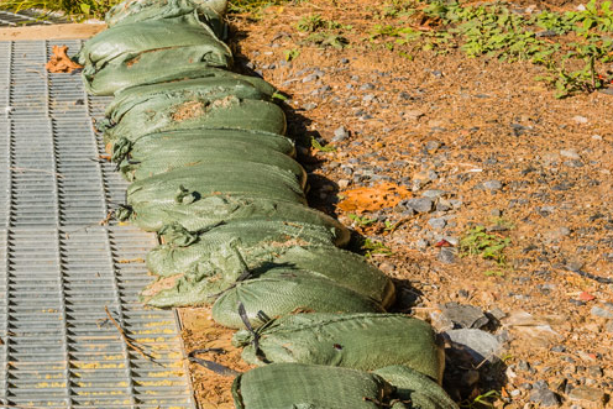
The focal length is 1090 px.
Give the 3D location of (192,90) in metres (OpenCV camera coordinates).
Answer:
(-0.57, -0.57, 5.46)

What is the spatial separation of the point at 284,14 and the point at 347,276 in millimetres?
3490

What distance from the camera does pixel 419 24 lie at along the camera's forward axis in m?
6.97

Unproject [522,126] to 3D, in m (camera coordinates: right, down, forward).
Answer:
(1.14, -0.41, 5.75)

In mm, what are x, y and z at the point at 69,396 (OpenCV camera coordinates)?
(-824, 667, 3778)

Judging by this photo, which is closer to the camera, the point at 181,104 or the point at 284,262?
the point at 284,262

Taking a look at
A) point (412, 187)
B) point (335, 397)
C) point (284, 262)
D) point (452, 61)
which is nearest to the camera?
point (335, 397)

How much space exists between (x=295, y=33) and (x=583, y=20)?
1798mm

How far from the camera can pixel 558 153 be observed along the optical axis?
547 centimetres

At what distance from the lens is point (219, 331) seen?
4121 millimetres

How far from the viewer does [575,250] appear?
474cm

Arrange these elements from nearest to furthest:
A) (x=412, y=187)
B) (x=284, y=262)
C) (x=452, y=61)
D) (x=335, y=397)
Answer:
(x=335, y=397), (x=284, y=262), (x=412, y=187), (x=452, y=61)

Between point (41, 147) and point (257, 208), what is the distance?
1.63 metres

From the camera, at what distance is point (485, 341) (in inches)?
165

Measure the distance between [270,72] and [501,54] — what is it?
140cm

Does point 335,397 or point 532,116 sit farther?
point 532,116

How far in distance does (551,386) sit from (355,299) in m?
0.78

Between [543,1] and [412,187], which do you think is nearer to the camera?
[412,187]

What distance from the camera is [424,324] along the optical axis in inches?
152

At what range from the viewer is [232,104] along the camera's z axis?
17.6 ft

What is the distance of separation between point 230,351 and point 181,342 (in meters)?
0.22

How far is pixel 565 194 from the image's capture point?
5126mm

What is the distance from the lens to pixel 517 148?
18.1 feet
